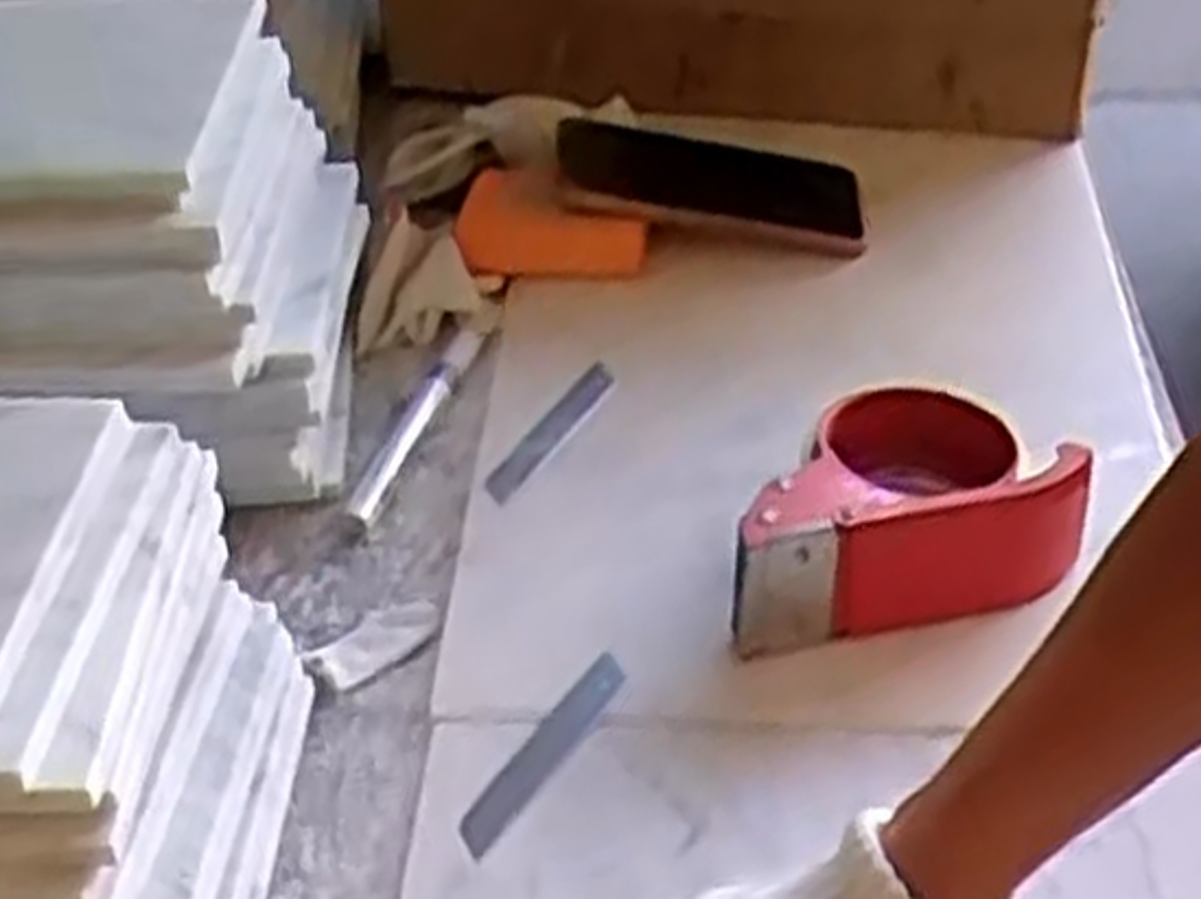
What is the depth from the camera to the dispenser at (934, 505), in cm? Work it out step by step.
Edge pixels: (737, 536), (1093, 468)
Physical size across the line of sight ≈ 14.3 cm
Size in pixels = √((1093 - 737)² + (536 - 468)²) = 362 px
Focal length ≈ 1710 px
Depth = focal length · physical size / size in pixels = 1710 · 14.3 / 362 = 67.5 cm
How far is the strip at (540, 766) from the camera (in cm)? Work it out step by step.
Edge pixels: (619, 662), (464, 844)
Physical size across the line of sight ≈ 8.9 cm
Size in pixels = √((619 - 464)² + (844 - 662)²) = 239 px
Depth = focal length · physical size / size in pixels = 1710 · 8.9 / 239 = 63.7 cm
